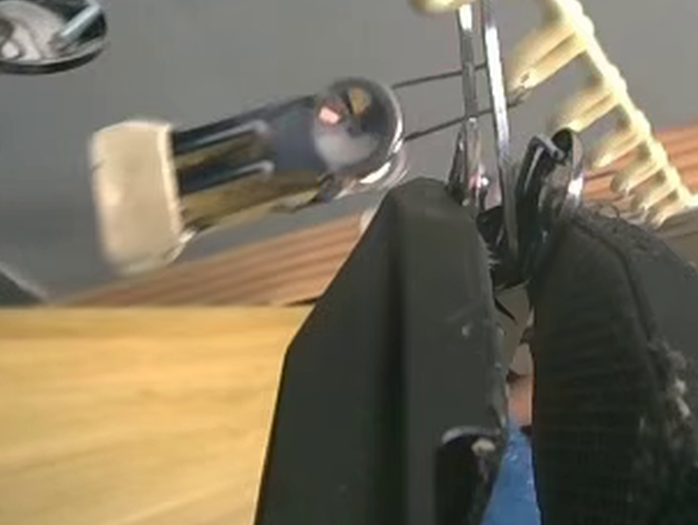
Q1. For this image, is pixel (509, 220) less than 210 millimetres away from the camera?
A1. yes

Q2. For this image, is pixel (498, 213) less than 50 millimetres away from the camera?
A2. no

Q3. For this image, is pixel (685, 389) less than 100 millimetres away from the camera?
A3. yes

